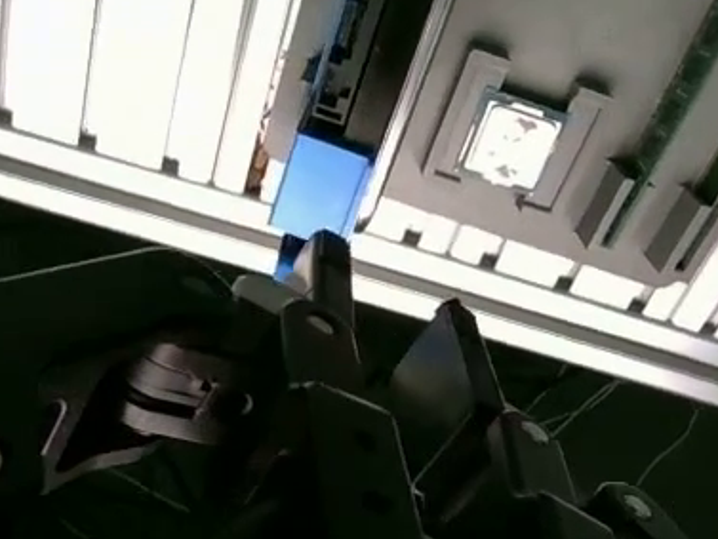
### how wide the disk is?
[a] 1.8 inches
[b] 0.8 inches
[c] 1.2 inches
b

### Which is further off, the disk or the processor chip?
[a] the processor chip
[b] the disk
a

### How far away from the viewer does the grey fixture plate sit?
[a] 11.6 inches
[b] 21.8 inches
a

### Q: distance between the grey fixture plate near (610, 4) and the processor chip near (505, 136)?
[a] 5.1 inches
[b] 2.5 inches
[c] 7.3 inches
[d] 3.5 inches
b

